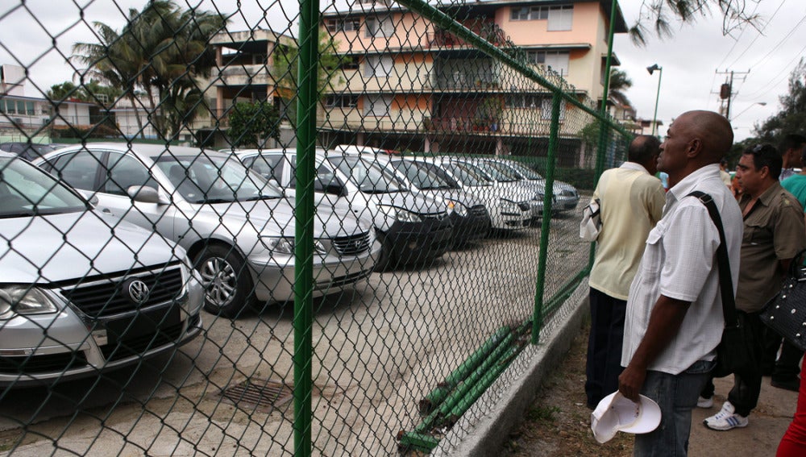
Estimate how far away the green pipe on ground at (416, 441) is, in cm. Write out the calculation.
Edges: (399, 442), (438, 442)
Actual span ~ 20.7 cm
Span in pixels = 438 - 399 = 39 px
Focal length ~ 520 px
Distance from the camera = focal length * actual span / span in pixels = 520 * 20.7 / 39 = 276.0 cm
